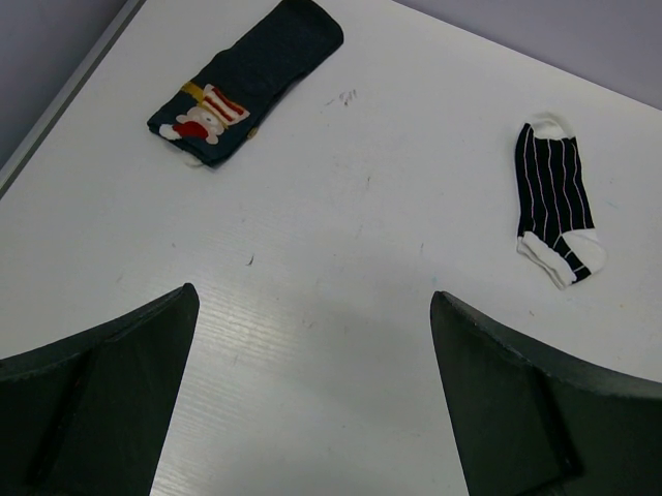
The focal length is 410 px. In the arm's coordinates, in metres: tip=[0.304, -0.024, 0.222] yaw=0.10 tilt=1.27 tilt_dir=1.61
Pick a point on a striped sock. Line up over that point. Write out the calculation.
Striped sock: pixel (557, 237)
Going straight down, the gripper lands at: (273, 362)
Gap right in the picture ≈ 0.287 m
Gap up in the picture ≈ 0.135 m
Picture right, in the arm's axes = (cos(yaw), sin(yaw)) = (cos(0.10), sin(0.10)) = (0.995, 0.100)
Picture up, in the arm's axes = (-sin(yaw), cos(yaw)) = (-0.100, 0.995)
Move = gap right × picture right + gap up × picture up = 0.287 × (0.995, 0.100) + 0.135 × (-0.100, 0.995) = (0.272, 0.163) m
Target = tip + move = (0.304, -0.024) + (0.272, 0.163) = (0.576, 0.139) m
Length of the move = √(0.272² + 0.163²) = 0.317 m
Lined up before the move (within 0.02 m)? 0.317 ≥ 0.02, so no
